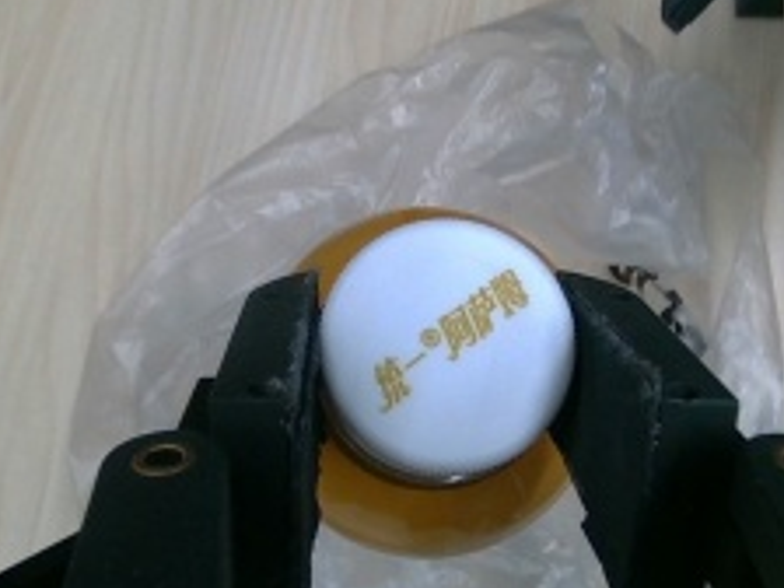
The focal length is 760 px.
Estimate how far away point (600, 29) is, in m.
0.279
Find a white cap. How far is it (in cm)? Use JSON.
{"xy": [446, 320], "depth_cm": 9.0}
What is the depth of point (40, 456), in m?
0.324
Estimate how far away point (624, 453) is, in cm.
7.9
